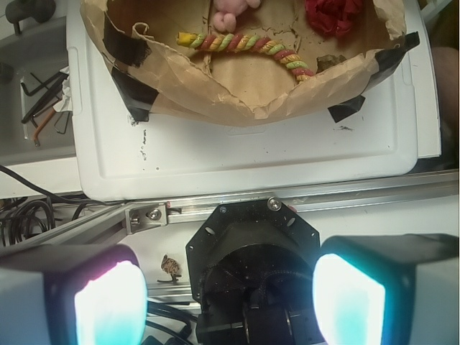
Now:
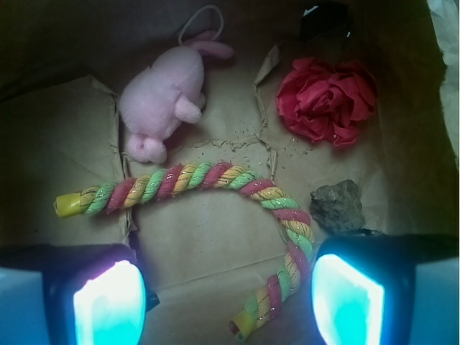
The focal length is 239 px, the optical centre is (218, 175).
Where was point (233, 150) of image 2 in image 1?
[274, 34]
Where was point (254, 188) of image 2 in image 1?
[283, 53]
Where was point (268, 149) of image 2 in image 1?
[296, 36]
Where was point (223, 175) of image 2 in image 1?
[266, 43]
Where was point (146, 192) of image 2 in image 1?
[223, 43]
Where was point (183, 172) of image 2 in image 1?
[244, 37]
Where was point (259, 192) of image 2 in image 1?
[286, 57]
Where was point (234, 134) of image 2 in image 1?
[276, 24]
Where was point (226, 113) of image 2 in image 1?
[274, 10]
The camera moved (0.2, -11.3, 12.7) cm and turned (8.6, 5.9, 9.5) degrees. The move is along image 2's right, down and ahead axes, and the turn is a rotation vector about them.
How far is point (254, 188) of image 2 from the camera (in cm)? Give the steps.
Same point in image 1: (283, 53)
Lens distortion: small
With the camera's turn undone = (283, 53) rotated by (-8.6, -5.9, -9.5) degrees = (238, 91)
Disparity in y = 91 − 188 = -97 px
Pixels from centre = 91 − 175 = -84 px
Depth = (focal length × move down − pixels from centre × move ahead) / disparity = (239 × (-11.3) − (-84) × 12.7) / (-97) = (-2700.7 − (-1066.8)) / (-97) = -1633.9 / (-97) = 16.8 cm
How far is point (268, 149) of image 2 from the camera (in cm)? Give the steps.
Same point in image 1: (296, 36)
Lens distortion: too large to triangulate
Estimated depth ≈ 17.6 cm
